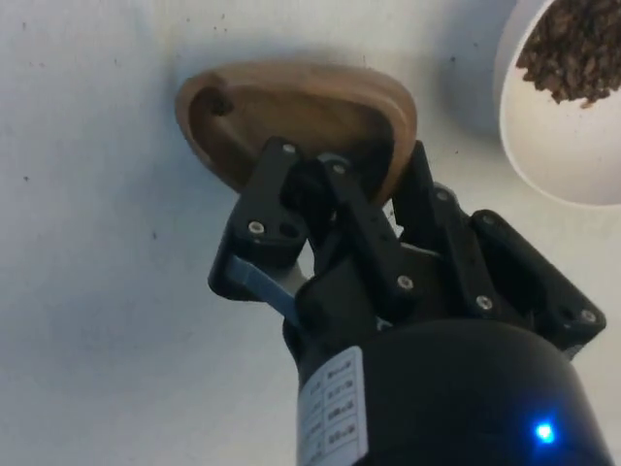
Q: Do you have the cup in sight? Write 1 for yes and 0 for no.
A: 1
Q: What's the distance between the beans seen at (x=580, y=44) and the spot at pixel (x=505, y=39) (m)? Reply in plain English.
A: ~0.057 meters
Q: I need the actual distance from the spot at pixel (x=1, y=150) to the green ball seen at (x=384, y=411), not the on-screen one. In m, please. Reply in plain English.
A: This image doesn't seem to have a green ball in it.
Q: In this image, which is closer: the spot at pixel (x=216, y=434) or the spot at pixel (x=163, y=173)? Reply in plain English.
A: It's the spot at pixel (x=163, y=173).
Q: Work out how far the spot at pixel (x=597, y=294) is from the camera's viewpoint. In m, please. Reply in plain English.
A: It's about 0.369 meters away.
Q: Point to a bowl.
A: (x=553, y=146)
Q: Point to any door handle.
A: The camera can't see the door handle from here.
